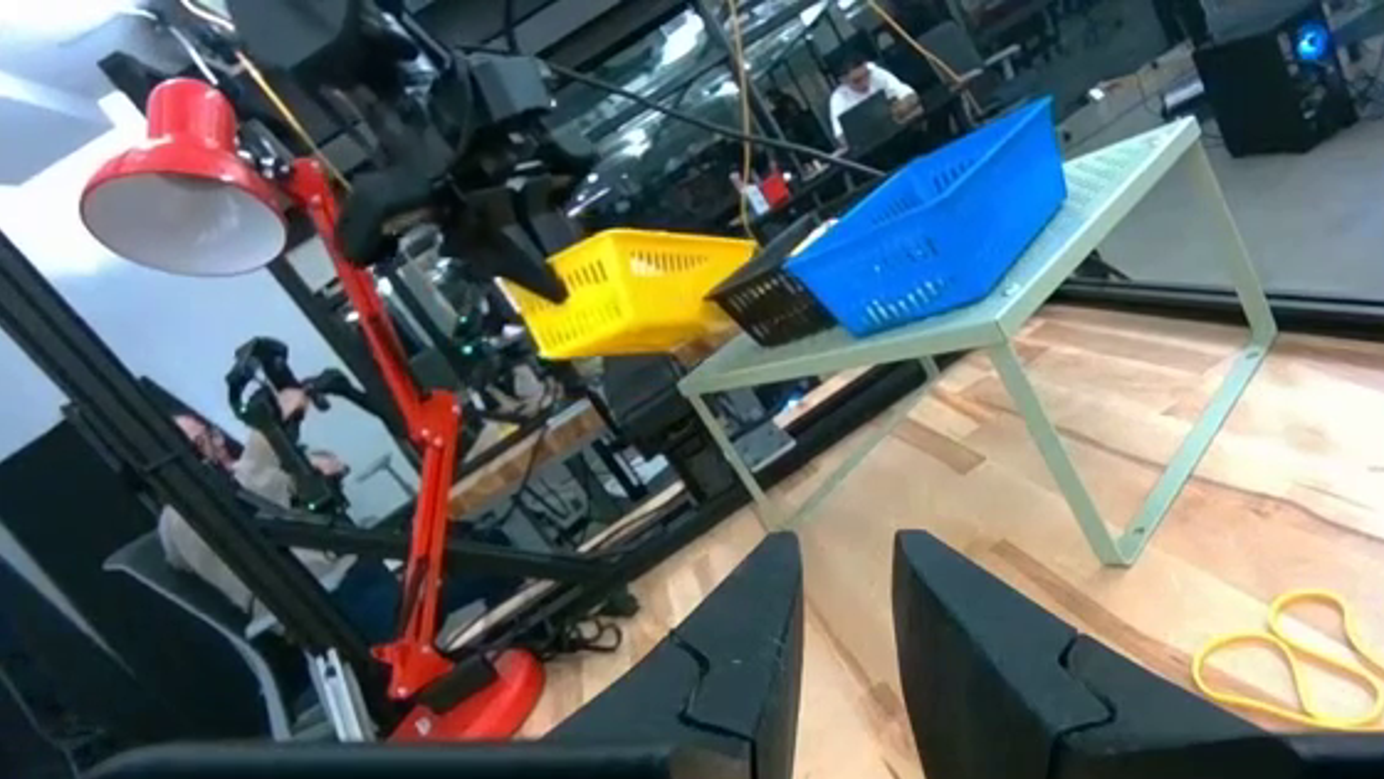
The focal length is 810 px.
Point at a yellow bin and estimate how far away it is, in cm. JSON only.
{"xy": [643, 275], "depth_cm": 50.4}
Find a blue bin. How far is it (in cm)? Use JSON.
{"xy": [923, 248], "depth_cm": 39.9}
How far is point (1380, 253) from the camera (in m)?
2.305
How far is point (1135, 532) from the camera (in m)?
0.434
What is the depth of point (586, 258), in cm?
49.2
